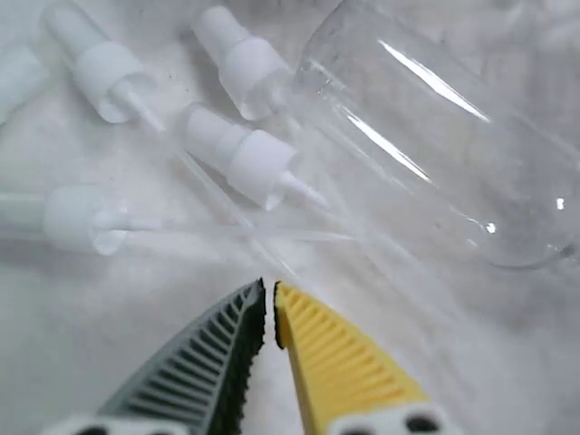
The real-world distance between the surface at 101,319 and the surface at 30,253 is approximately 4cm.
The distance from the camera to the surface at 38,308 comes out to 16cm.
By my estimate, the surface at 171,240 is 16cm from the camera.
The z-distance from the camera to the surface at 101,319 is 16cm.
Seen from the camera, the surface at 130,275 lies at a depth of 16cm.
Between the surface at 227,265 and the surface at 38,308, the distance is 7cm.
